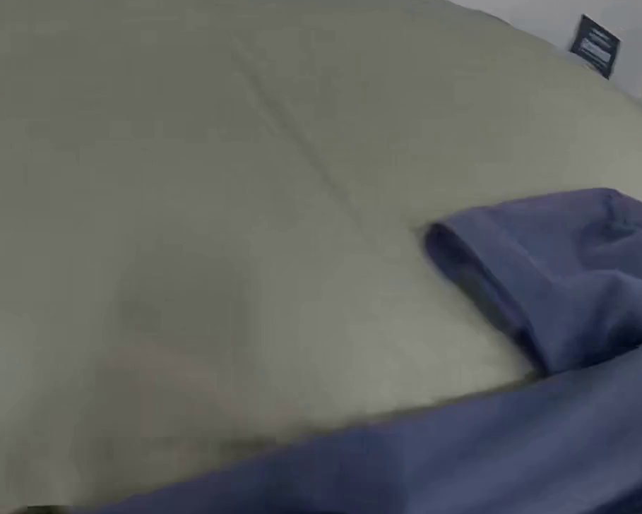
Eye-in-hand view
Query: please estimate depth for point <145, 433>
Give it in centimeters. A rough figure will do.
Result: Roughly 10 cm.
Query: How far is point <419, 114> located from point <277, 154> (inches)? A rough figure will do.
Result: Roughly 5 in in a straight line.
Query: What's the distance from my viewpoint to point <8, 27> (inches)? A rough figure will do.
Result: Roughly 12 in from the viewpoint.
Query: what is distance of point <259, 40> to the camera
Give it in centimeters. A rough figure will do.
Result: Estimated at 30 cm.
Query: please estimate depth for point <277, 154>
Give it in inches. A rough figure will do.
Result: Roughly 8 in from the viewpoint.
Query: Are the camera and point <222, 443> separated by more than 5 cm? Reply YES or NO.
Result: YES.
